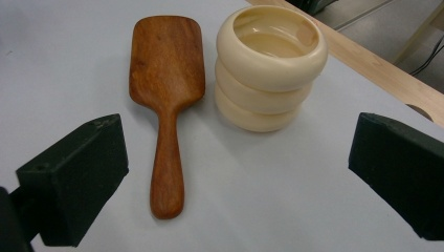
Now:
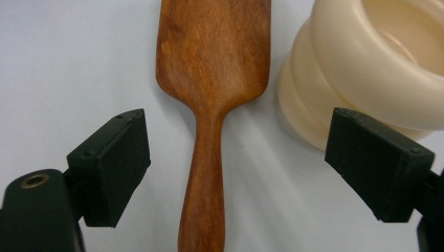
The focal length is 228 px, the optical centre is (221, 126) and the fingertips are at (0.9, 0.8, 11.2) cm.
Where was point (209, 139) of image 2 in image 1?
[167, 127]
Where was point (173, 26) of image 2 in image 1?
[139, 62]
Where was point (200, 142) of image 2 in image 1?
[161, 128]
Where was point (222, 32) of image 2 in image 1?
[171, 62]
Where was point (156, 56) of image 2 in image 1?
[129, 81]
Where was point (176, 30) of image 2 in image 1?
[141, 64]
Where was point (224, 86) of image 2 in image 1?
[175, 92]
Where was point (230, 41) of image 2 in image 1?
[177, 67]
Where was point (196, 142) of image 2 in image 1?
[159, 131]
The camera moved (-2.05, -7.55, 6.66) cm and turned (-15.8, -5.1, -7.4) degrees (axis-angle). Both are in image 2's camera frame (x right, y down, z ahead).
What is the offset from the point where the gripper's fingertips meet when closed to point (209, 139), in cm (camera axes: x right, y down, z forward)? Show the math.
Same point in image 1: (167, 127)
Lens distortion: small
With the camera's turn undone = (167, 127) rotated by (15.8, 5.1, 7.4) degrees = (191, 57)
Parallax in y = 57 - 139 = -82 px
Pixels from centre = 57 - 126 = -69 px
Depth = (focal length * move down - pixels from centre * move ahead) / parallax = (228 * (-7.55) - (-69) * 6.66) / (-82) = (-1721.4 - (-459.54)) / (-82) = -1261.86 / (-82) = 15.4 cm
Right of the camera = (x - centre x) * depth / focal length = (209 - 221) * 15.4 / 228 = -0.8 cm
Down from the camera = (y - centre y) * depth / focal length = (139 - 126) * 15.4 / 228 = 0.9 cm
Offset = (right, down, depth) - fingertips = (-0.8, 0.9, 15.4) - (0.9, 0.8, 11.2) = (-1.7, 0.1, 4.2) cm
If I closed now, would that point be between the fingertips? no
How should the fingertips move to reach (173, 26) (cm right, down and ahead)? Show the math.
Same point in image 1: (139, 62)
Lens distortion: small
With the camera's turn undone = (139, 62) rotated by (15.8, 5.1, 7.4) degrees = (166, -21)
Parallax in y = -21 - 26 = -47 px
Pixels from centre = -21 - 126 = -147 px
Depth = (focal length * move down - pixels from centre * move ahead) / parallax = (228 * (-7.55) - (-147) * 6.66) / (-47) = (-1721.4 - (-979.02)) / (-47) = -742.38 / (-47) = 15.8 cm
Right of the camera = (x - centre x) * depth / focal length = (173 - 221) * 15.8 / 228 = -3.3 cm
Down from the camera = (y - centre y) * depth / focal length = (26 - 126) * 15.8 / 228 = -6.9 cm
Offset = (right, down, depth) - fingertips = (-3.3, -6.9, 15.8) - (0.9, 0.8, 11.2) = (-4.2, -7.7, 4.6) cm
If I closed now, would that point be between the fingertips? no
